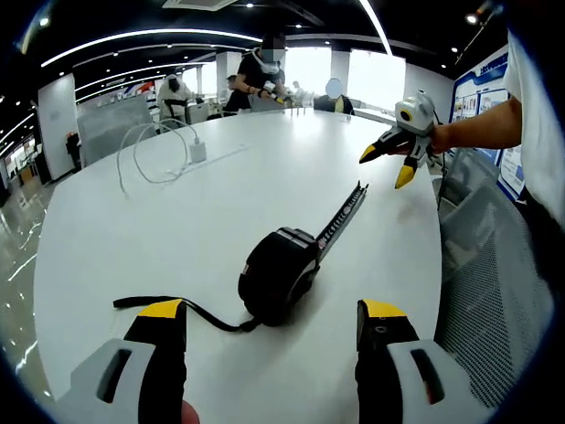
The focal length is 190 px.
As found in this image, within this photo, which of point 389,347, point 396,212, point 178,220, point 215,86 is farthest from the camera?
point 215,86

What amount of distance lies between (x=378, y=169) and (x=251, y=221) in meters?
0.449

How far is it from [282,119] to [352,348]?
1225mm

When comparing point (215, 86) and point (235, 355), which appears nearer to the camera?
point (235, 355)

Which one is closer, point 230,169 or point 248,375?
point 248,375

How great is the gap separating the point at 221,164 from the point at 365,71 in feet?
18.379

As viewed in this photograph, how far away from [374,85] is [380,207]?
17.999ft

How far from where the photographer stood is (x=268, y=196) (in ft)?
1.216

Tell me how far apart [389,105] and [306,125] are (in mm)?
4799

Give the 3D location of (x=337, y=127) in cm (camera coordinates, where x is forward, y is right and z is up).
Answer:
(104.7, 33.2, 50.5)

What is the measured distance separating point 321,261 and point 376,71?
18.977ft

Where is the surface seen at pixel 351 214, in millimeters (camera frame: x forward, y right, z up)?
(329, 122, -4)

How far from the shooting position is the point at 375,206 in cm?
36.7

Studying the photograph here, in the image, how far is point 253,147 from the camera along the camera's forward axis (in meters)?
0.620

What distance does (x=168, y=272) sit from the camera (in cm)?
21.5

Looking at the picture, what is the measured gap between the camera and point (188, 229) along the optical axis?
0.932 feet

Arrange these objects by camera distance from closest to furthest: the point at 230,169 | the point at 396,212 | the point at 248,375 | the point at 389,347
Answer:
the point at 389,347, the point at 248,375, the point at 396,212, the point at 230,169

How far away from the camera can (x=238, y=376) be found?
0.128 metres

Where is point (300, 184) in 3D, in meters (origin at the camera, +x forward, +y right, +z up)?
(0.421, 0.039, 0.061)

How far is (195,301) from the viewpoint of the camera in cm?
19.0

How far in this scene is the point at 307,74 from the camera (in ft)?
15.460

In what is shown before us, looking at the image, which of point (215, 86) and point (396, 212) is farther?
point (215, 86)

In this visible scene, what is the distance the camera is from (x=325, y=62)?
4.267 m
